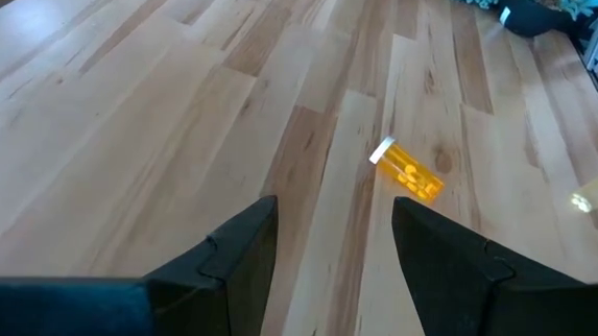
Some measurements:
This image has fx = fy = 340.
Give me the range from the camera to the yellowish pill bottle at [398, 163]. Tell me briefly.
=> The yellowish pill bottle at [398, 163] sits about 29.6 centimetres away.
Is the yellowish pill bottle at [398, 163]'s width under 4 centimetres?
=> yes
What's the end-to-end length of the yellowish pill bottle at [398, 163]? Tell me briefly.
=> 6.5 centimetres or so.
